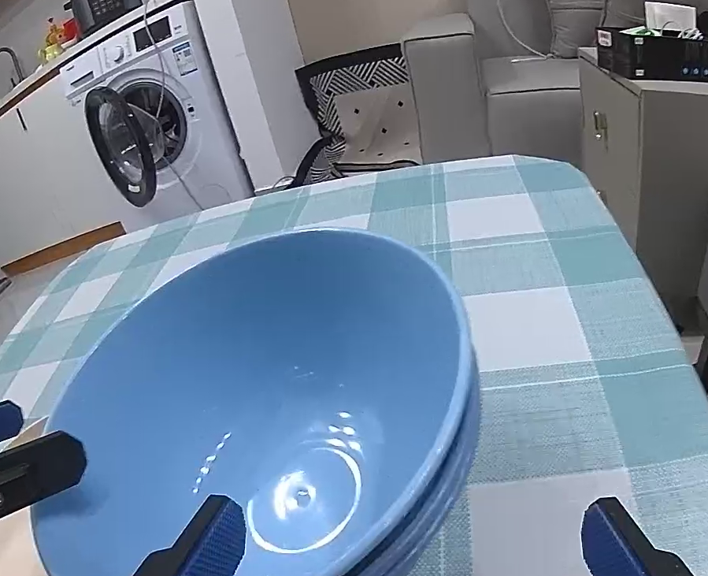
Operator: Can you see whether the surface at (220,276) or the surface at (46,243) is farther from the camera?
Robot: the surface at (46,243)
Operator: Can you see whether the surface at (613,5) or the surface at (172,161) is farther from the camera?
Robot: the surface at (172,161)
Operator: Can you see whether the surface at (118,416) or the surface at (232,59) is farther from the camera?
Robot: the surface at (232,59)
